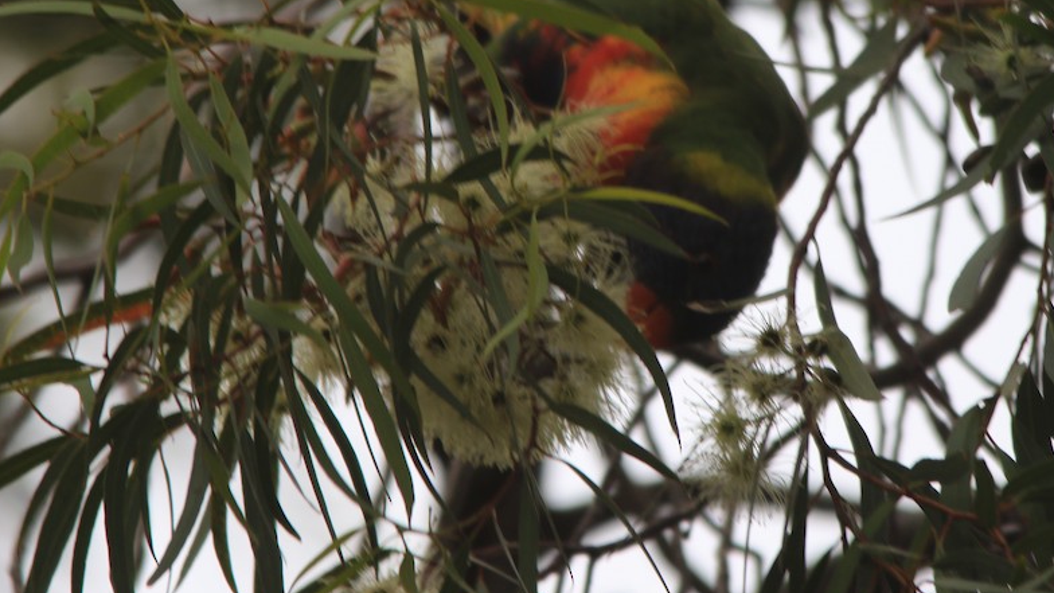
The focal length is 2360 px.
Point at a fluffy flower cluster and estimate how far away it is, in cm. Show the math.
Location: (475, 266)
Edge pixels: (397, 41), (539, 451)
Apparent size = √((539 − 397)² + (451 − 41)²) = 434 px
Real size ≈ 13.6 cm
Distance = focal length × real size ÷ apparent size = 2360 × 13.6 ÷ 434 = 74.0 cm
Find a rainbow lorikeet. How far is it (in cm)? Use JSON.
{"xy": [656, 116], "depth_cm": 100.2}
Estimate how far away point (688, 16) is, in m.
1.07
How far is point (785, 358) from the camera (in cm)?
72.5
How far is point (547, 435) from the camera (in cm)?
74.7
